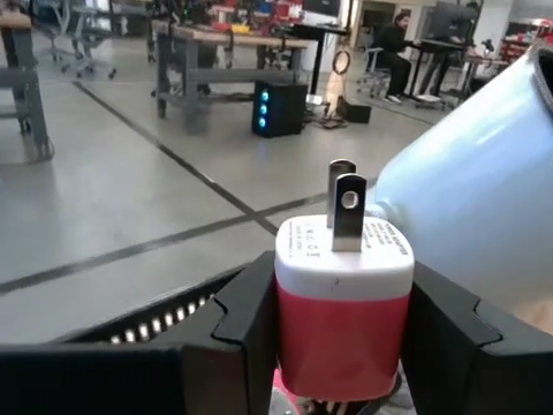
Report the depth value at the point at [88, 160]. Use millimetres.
2651 millimetres
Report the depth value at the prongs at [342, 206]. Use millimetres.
81 millimetres
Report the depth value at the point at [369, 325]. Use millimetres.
79 millimetres
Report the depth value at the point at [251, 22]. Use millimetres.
3384 millimetres
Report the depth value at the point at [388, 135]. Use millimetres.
4082 millimetres
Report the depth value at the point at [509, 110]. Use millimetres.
144 millimetres
